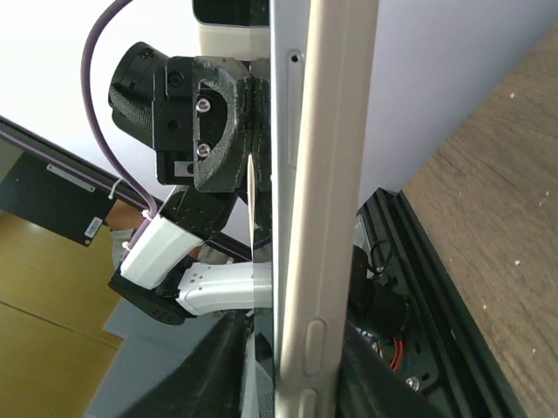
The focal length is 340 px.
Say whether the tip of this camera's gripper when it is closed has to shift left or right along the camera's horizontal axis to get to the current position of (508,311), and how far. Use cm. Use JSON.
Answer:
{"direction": "right", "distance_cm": 21.9}

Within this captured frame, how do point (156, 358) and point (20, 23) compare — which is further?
point (156, 358)

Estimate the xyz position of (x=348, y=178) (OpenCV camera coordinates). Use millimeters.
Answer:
(13, -5, 60)

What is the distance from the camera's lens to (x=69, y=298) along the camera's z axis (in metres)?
3.21

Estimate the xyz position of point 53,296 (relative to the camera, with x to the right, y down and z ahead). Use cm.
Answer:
(-211.6, 83.0, 318.3)

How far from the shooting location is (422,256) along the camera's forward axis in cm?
46.6

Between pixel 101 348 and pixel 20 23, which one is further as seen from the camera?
pixel 101 348

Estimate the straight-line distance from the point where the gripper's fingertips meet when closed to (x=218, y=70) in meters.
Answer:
0.10

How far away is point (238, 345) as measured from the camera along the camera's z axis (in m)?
0.09

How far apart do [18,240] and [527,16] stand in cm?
388.2

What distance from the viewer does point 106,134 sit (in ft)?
2.19

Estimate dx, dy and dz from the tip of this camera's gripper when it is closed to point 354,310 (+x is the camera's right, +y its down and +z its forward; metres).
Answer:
(0.087, 0.082, 0.295)

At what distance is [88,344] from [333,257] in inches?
149.23

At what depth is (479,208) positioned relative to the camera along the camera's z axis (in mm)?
417

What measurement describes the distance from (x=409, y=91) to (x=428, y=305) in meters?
0.37

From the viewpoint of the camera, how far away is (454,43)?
542 mm

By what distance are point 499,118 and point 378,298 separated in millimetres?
302

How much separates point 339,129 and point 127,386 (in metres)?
3.62

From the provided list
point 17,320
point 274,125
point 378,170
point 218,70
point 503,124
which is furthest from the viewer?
point 17,320

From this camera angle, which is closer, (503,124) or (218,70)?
(218,70)

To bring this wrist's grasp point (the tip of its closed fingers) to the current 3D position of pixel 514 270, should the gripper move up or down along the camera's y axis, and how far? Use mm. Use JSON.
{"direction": "down", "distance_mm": 27}

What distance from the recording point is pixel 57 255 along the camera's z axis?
10.329ft

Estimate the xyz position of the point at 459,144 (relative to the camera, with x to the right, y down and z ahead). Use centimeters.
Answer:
(27.8, -9.7, 51.5)

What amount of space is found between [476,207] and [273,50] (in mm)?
442

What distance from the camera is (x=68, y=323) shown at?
319.9cm

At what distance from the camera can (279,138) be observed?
0.202 ft

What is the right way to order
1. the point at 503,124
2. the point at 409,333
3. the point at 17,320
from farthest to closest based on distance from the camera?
the point at 17,320
the point at 503,124
the point at 409,333
